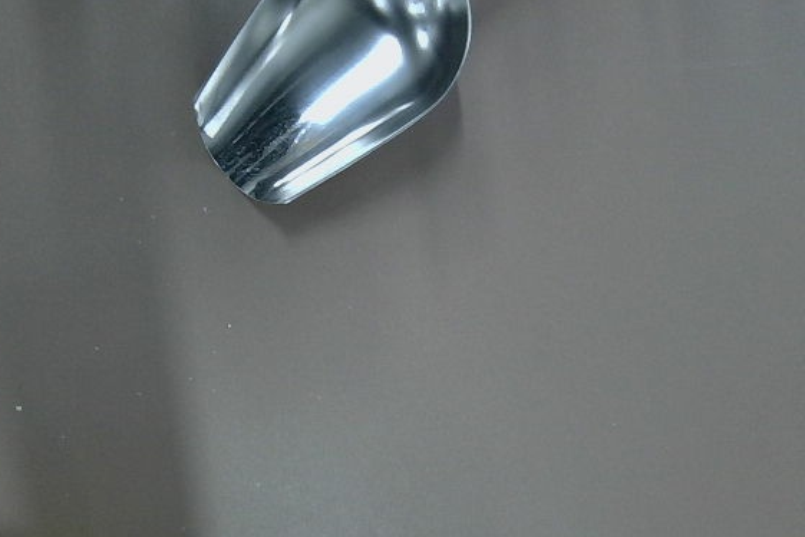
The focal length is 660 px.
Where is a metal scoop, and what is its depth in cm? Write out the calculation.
Location: (353, 45)
Edge pixels: (261, 0), (421, 117)
Size in pixels = √((421 − 261)² + (117 − 0)²) = 198 px
Real size ≈ 9.6 cm
Depth = focal length × real size / size in pixels = 660 × 9.6 / 198 = 32.0 cm
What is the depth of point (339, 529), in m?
0.358
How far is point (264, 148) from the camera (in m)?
0.335
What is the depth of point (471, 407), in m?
0.360
